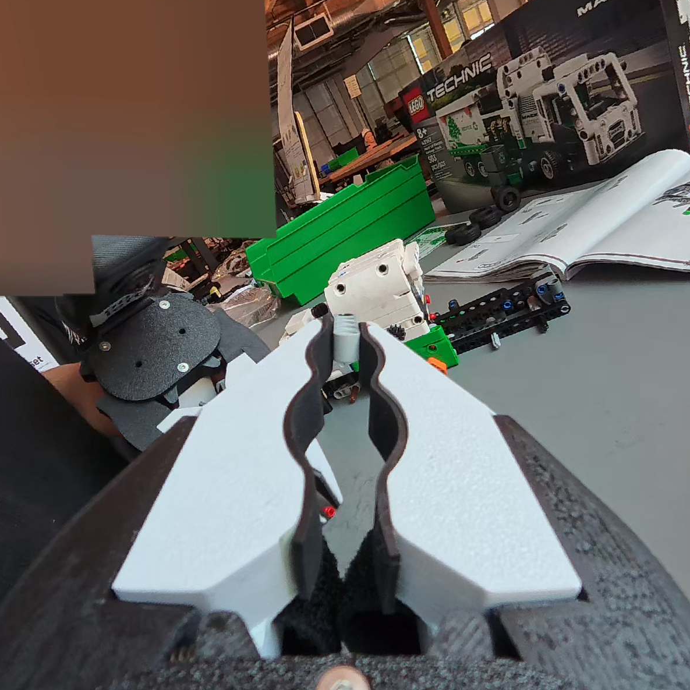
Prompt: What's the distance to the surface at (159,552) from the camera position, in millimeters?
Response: 67 millimeters

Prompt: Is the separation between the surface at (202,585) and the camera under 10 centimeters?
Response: yep

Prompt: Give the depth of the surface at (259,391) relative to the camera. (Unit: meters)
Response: 0.102 meters

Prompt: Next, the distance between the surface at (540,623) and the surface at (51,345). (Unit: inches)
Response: 33.3 inches

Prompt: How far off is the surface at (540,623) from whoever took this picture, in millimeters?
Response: 58 millimeters

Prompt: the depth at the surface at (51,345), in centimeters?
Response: 74.8 centimeters

